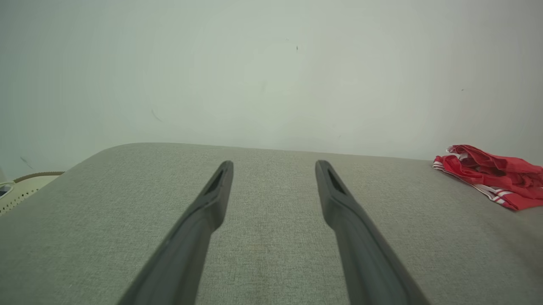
- please estimate depth for the point at [471, 62]
- 23.1 in
- Camera-wise, the point at [176, 240] or the point at [109, 26], which is closer?
- the point at [176, 240]
- Report the depth value at the point at [80, 206].
- 10.1 in
- Estimate the true distance between the point at [109, 26] and the point at [183, 95].
- 9.5 in
- Which is nearer in depth, the point at [415, 229] or the point at [183, 95]?
- the point at [415, 229]
- From the camera, how far is the point at [205, 79]?
- 21.8 in
- Taking depth into account, what's the distance between the point at [176, 240] and the point at [205, 79]?
- 21.8 in
